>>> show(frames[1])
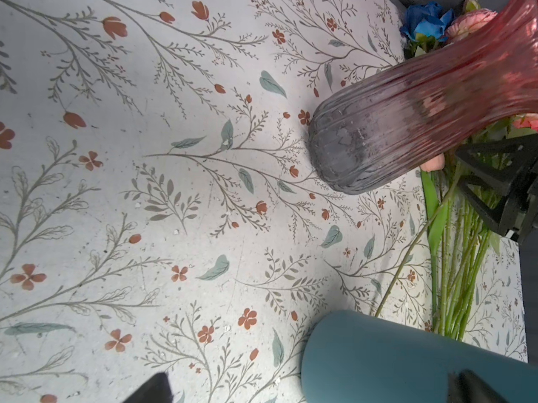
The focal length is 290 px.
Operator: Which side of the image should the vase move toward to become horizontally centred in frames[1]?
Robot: left
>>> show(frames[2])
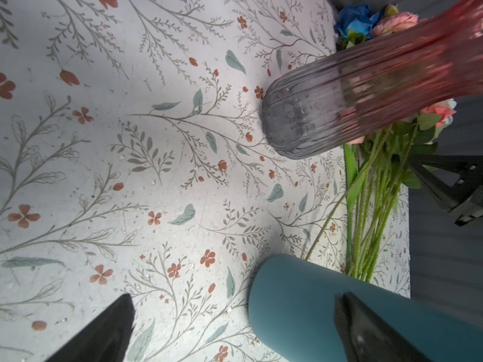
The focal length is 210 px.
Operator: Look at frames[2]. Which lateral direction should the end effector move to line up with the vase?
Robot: right
